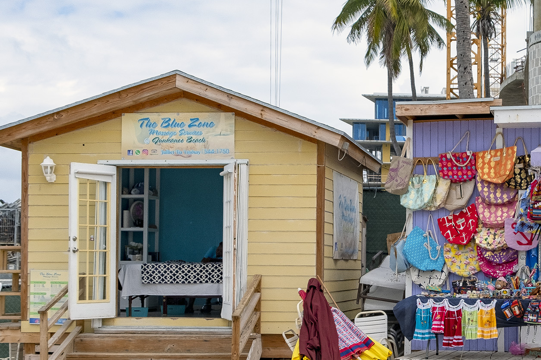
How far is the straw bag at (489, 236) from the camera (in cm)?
1103.9
